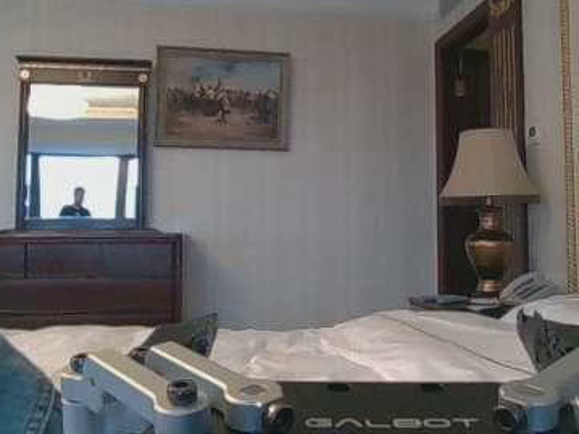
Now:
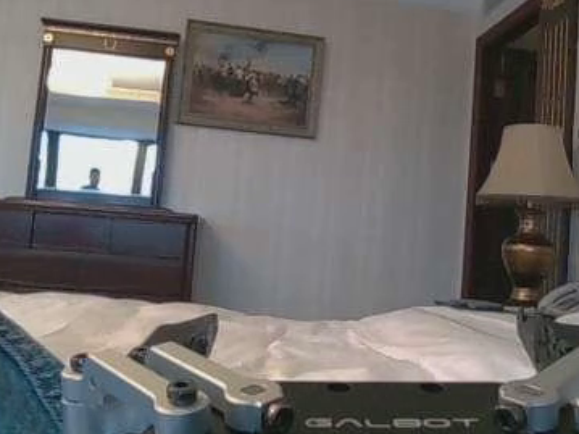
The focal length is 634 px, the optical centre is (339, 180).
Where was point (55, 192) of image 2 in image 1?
[44, 221]
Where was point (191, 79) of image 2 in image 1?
[165, 103]
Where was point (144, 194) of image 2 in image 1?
[129, 216]
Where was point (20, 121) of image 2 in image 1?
[3, 157]
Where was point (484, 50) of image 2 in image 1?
[443, 53]
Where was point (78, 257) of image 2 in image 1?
[71, 282]
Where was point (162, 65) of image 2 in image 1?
[136, 91]
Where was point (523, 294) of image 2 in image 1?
[488, 286]
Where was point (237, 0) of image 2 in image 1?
[204, 23]
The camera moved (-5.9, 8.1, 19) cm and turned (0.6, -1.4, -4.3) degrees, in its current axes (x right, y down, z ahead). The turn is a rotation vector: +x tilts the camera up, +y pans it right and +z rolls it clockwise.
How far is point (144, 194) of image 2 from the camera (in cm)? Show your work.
Match in image 1: (129, 216)
Lens distortion: small
Without the rotation = (129, 216) rotated by (-0.6, 1.4, 4.3) degrees = (144, 207)
Disparity in y = 207 - 194 = 13 px
Pixels from centre = 207 - 180 = 27 px
Depth = (focal length × move down - pixels from centre × move ahead) / disparity = (634 × 8.1 - 27 × 19) / 13 = (5135.4 - 513) / 13 = 4622.4 / 13 = 355.6 cm
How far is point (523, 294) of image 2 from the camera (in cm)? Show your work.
Match in image 1: (488, 286)
Lens distortion: small
Without the rotation = (488, 286) rotated by (-0.6, 1.4, 4.3) degrees = (496, 305)
Disparity in x = 496 - 523 = -27 px
Pixels from centre = 496 - 339 = 157 px
Depth = (focal length × move right - pixels from centre × move ahead) / disparity = (634 × (-5.9) - 157 × 19) / (-27) = (-3740.6 - 2983) / (-27) = -6723.6 / (-27) = 249.0 cm
